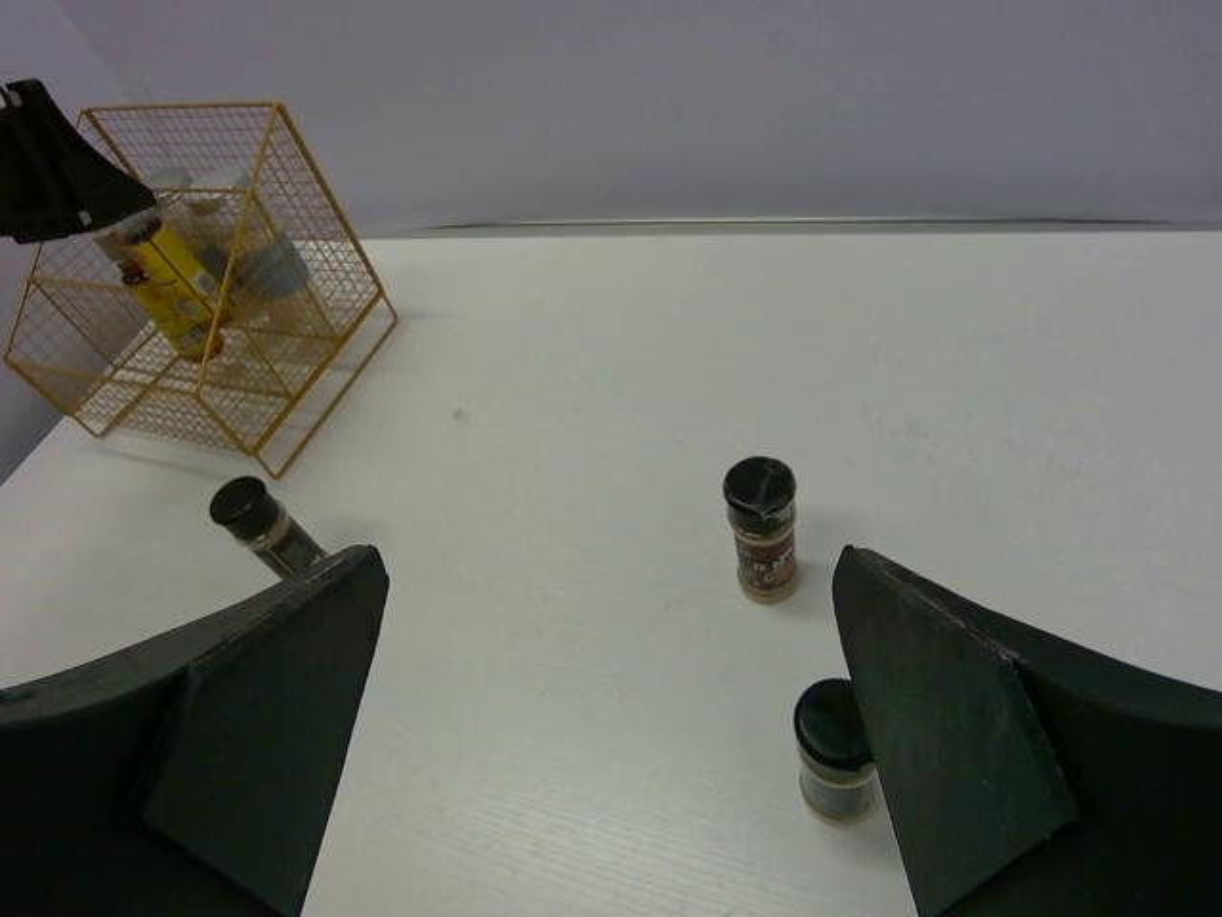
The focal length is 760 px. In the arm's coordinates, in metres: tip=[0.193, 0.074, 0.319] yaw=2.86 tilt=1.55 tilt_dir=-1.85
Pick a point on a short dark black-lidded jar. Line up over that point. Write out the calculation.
Short dark black-lidded jar: pixel (757, 488)
Spot straight below the gripper: (747, 878)
Gap right in the image ≈ 0.034 m
Gap up in the image ≈ 0.174 m
Image right, in the arm's axes = (cos(yaw), sin(yaw)) = (cos(2.86), sin(2.86)) = (-0.961, 0.278)
Image up, in the arm's axes = (-sin(yaw), cos(yaw)) = (-0.278, -0.961)
Move = gap right × image right + gap up × image up = 0.034 × (-0.961, 0.278) + 0.174 × (-0.278, -0.961) = (-0.081, -0.158) m
Target = tip + move = (0.193, 0.074) + (-0.081, -0.158) = (0.112, -0.084) m
Length of the move = √((-0.081)² + (-0.158)²) = 0.178 m
Lined up to begin with (within 0.02 m)? 0.178 ≥ 0.02, so no
